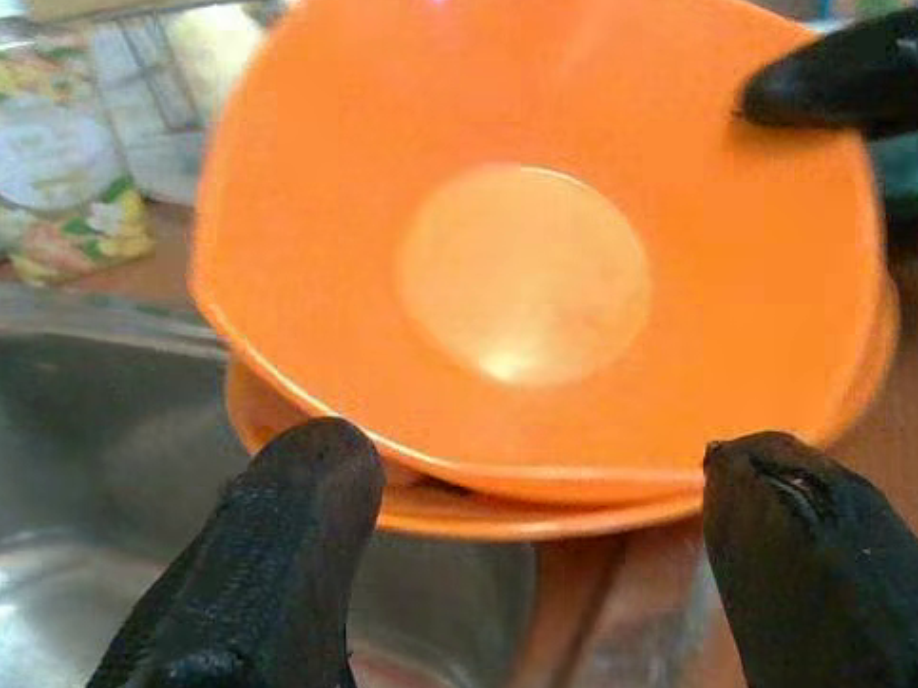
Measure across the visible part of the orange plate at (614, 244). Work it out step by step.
Real size: about 18.7 cm
Edges: (215, 139), (875, 313)
Size in the image = sqrt((875 - 215)^2 + (313 - 139)^2) = 683 px
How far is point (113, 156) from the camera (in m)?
0.413
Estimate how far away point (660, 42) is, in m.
0.258
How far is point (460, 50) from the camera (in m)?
0.263
